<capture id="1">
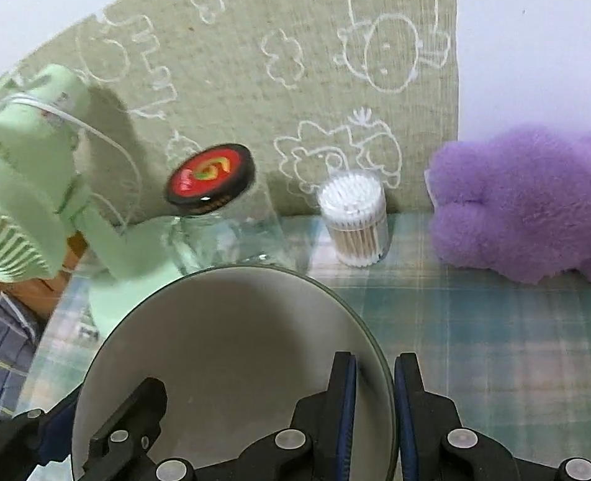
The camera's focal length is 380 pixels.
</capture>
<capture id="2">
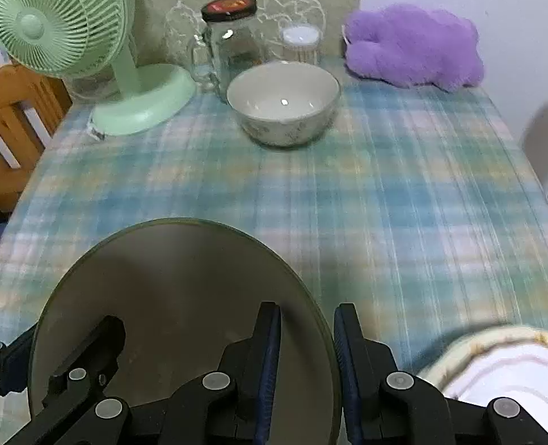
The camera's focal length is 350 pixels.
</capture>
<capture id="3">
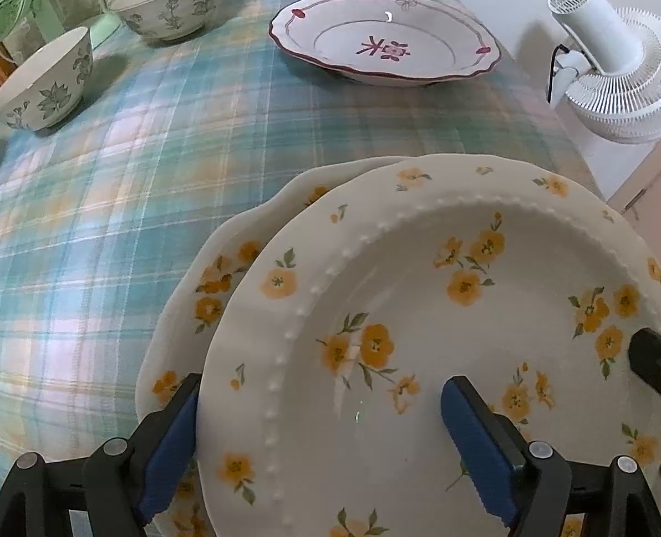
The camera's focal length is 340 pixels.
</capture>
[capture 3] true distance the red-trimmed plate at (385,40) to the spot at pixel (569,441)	303 millimetres
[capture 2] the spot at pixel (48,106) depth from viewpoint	557 millimetres
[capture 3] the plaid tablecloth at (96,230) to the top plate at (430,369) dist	199 millimetres
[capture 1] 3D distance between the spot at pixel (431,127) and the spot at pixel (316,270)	172 millimetres
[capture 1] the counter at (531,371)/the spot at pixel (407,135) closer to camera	the counter at (531,371)
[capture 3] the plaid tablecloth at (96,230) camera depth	174 millimetres
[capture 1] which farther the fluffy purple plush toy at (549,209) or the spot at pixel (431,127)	the spot at pixel (431,127)
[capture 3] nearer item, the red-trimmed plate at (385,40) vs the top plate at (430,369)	the top plate
